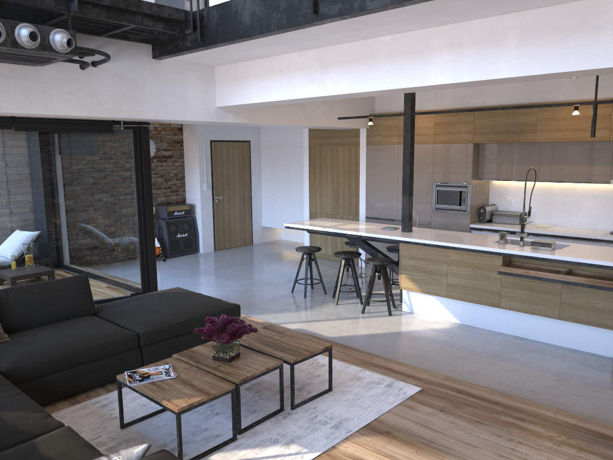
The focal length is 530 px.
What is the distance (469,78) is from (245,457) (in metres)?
3.13

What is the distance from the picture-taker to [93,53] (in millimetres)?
4586

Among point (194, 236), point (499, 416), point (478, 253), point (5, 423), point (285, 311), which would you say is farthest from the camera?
point (194, 236)

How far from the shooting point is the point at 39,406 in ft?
9.46

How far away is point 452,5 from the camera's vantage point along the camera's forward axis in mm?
3595

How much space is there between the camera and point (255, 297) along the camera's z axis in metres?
7.03

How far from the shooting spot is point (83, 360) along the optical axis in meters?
3.75

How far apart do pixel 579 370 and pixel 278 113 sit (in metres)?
4.52

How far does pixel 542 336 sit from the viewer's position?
5301 millimetres

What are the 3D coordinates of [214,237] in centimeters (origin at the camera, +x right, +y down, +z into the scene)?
(-179, -1, 1028)

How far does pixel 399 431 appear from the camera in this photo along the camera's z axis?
3.26 m

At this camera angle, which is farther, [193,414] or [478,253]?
[478,253]

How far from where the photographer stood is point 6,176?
5.48 metres

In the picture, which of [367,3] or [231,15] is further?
[231,15]

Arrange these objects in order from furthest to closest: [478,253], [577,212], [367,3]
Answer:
[577,212], [478,253], [367,3]

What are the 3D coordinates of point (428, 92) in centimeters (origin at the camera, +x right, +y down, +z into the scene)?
(179, -214, 780)

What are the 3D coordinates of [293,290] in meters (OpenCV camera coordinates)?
(-0.18, 0.71, 7.23)

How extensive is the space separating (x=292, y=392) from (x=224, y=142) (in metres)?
7.44

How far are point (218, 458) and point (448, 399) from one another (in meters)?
1.64

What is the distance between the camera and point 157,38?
17.4ft

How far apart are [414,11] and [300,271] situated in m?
5.29

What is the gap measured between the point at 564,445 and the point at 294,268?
19.6ft

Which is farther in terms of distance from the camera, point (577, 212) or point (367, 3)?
point (577, 212)
